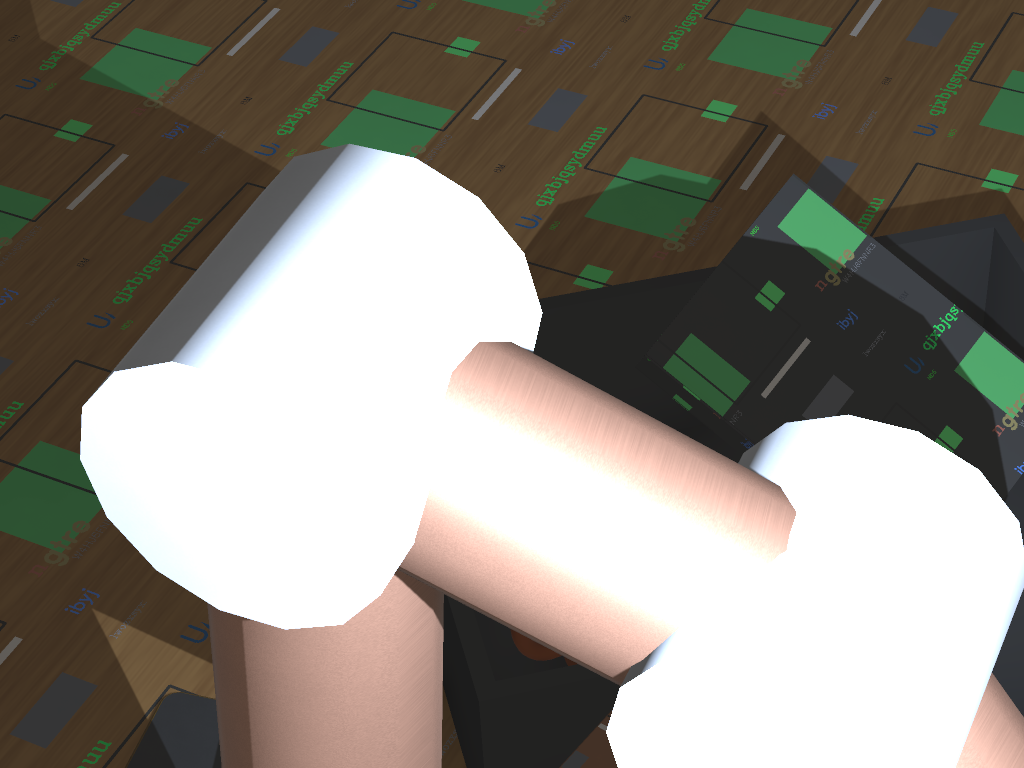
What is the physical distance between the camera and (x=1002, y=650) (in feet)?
4.159

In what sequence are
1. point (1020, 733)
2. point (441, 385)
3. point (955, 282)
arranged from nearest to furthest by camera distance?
point (441, 385) → point (1020, 733) → point (955, 282)

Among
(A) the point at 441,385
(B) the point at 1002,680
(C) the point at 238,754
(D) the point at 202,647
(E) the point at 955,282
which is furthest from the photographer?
(E) the point at 955,282

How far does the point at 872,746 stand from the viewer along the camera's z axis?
2.131 feet

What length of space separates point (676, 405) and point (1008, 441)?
0.254 meters

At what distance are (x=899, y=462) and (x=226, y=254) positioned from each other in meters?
0.205

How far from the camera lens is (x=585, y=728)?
122.9 centimetres

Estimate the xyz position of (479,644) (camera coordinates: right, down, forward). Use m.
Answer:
(-0.017, 0.133, 1.226)

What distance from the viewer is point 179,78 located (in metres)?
1.843

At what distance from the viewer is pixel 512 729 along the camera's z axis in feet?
3.991

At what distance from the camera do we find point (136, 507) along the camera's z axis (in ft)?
2.223

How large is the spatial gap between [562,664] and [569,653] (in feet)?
2.246

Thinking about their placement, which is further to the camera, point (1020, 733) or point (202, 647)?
point (202, 647)

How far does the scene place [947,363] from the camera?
131.7 cm

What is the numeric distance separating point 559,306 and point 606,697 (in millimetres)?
294

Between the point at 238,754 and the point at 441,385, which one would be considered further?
the point at 238,754

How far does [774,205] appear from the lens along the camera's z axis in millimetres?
1323

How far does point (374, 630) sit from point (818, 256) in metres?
0.653

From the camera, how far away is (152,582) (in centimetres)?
143.7

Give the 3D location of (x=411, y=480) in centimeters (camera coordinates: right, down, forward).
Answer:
(-2.7, 2.6, 65.0)

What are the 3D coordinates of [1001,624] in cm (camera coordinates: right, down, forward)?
(14.5, 7.1, 70.9)

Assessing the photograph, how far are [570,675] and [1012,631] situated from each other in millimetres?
240
